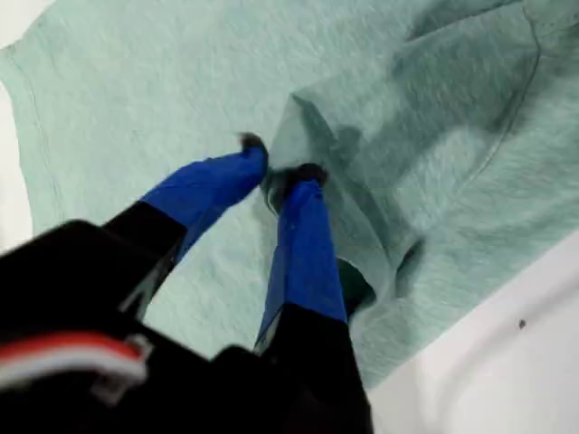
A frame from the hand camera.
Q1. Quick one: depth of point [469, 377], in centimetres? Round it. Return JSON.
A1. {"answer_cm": 22}

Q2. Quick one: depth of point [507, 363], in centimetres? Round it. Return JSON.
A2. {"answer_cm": 21}

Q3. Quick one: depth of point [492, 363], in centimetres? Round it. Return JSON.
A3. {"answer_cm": 22}

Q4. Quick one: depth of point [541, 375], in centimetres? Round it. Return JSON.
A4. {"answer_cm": 21}

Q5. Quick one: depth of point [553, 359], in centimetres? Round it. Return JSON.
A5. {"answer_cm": 20}

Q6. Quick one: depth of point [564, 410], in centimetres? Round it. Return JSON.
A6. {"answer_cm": 20}

